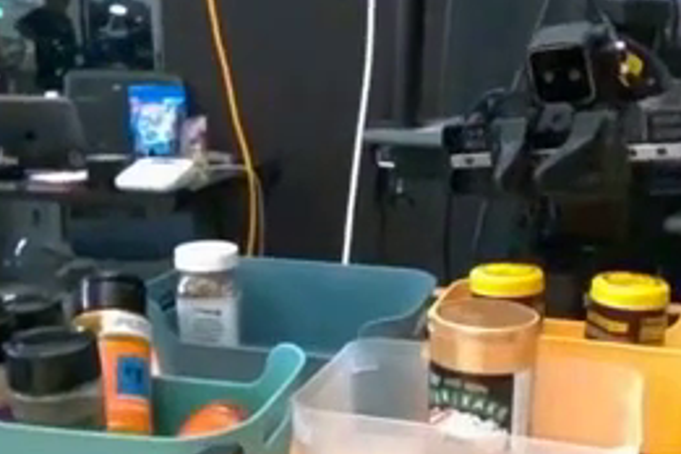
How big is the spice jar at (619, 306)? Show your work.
Real size: about 4.9 cm
Endpoints: (587, 303), (665, 311)
Apparent size = sqrt((665 - 587)^2 + (311 - 303)^2) = 78 px
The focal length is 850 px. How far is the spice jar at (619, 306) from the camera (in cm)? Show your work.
Depth = focal length * real size / apparent size = 850 * 4.9 / 78 = 53.4 cm
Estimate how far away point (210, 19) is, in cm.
246.9
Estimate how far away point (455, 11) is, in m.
1.52
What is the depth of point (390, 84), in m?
1.33
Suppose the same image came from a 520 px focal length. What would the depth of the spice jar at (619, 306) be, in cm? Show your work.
Depth = focal length * real size / apparent size = 520 * 4.9 / 78 = 32.7 cm
